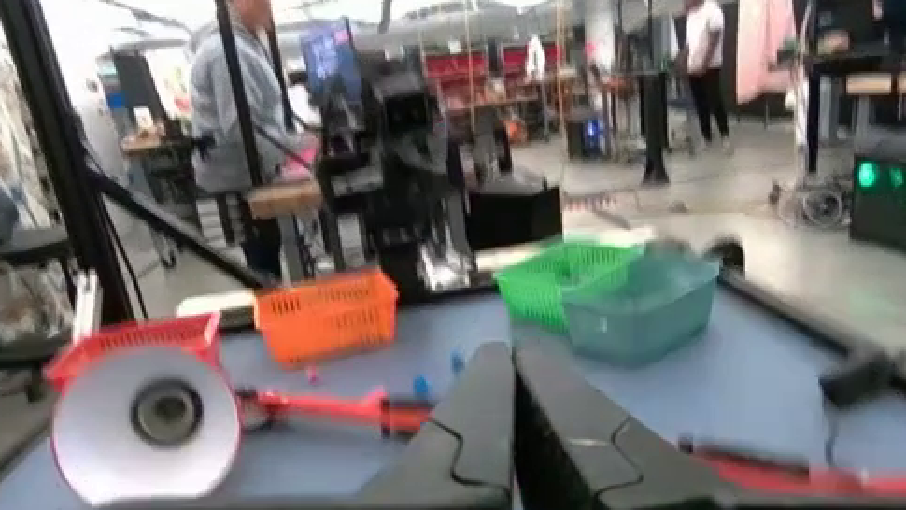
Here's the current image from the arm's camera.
Input: Determine whether the orange bin @ (x=327, y=316) is narrower than 10 cm. (Y/N)
Output: N.
Input: When you look at this picture and think about how far things are from the camera, which would you say is nearer, the teal bin @ (x=639, y=314) or the orange bin @ (x=327, y=316)? Tell me briefly.
Output: the teal bin
